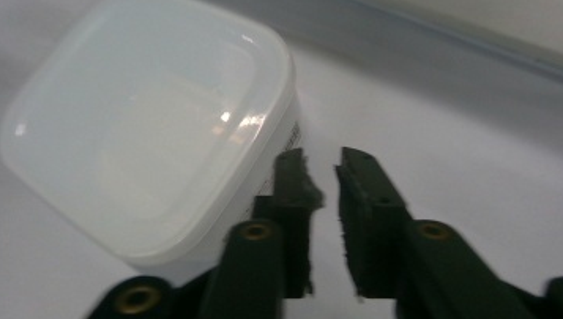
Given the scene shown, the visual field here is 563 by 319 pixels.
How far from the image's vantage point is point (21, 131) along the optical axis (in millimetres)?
163

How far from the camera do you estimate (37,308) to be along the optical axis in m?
0.200

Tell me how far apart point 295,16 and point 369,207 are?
191 mm

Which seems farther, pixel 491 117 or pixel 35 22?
pixel 35 22

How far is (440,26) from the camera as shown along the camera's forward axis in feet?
0.654

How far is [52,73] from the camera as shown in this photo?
0.172 metres

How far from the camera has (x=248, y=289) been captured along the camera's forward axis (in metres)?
0.056

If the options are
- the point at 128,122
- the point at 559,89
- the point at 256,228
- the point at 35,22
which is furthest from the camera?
the point at 35,22

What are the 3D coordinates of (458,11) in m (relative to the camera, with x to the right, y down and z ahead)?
(0.103, -0.086, 0.194)

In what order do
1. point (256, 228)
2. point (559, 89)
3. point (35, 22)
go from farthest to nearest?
point (35, 22) → point (559, 89) → point (256, 228)

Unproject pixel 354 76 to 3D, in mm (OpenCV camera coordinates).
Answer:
(45, -51, 208)

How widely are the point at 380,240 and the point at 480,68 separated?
0.536 feet

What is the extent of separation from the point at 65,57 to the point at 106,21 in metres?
0.027

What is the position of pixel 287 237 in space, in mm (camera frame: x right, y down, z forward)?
(2, 18, 79)

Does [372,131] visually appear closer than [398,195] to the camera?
No

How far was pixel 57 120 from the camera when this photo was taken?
0.161 metres

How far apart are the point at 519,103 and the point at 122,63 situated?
20.6 centimetres

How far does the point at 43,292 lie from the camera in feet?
0.665

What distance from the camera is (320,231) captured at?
0.592 ft

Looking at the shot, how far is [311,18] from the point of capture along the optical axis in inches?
9.06

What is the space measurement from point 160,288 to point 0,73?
0.307 m
